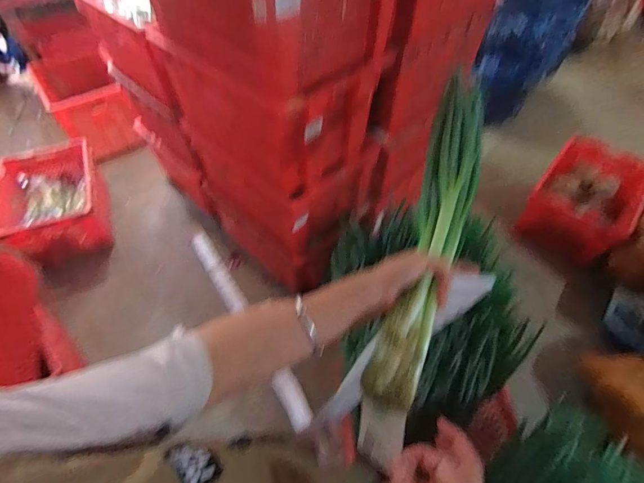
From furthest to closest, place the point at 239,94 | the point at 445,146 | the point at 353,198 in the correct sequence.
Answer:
the point at 353,198 → the point at 239,94 → the point at 445,146

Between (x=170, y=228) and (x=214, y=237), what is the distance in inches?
11.42

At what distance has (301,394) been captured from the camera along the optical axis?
1291 mm

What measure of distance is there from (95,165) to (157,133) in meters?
0.856

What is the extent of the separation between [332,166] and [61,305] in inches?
63.71

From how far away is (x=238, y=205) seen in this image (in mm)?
1343

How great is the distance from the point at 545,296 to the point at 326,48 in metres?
1.190

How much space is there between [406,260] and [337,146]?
2.381ft

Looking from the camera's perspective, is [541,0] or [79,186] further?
[79,186]

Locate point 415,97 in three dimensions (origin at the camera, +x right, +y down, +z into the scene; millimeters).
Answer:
(304, -466, 1079)

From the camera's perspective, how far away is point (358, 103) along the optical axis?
95.5cm

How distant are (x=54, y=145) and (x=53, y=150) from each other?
0.101ft

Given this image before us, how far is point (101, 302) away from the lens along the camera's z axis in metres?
1.772

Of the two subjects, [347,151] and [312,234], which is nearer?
[347,151]

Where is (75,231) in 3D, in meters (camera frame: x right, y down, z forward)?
(-1.332, -0.056, 1.795)

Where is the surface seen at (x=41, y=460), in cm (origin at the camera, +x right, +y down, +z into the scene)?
(-16.1, 12.6, 19.1)

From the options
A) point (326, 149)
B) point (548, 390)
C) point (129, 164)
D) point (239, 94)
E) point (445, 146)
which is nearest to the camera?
point (445, 146)

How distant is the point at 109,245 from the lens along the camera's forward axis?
1894 millimetres

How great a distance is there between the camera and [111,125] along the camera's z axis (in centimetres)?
224.2

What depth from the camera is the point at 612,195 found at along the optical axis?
1.743m

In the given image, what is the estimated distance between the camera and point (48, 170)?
194.2cm

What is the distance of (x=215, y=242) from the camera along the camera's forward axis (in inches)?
75.55

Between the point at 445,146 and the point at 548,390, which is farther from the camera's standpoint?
the point at 548,390
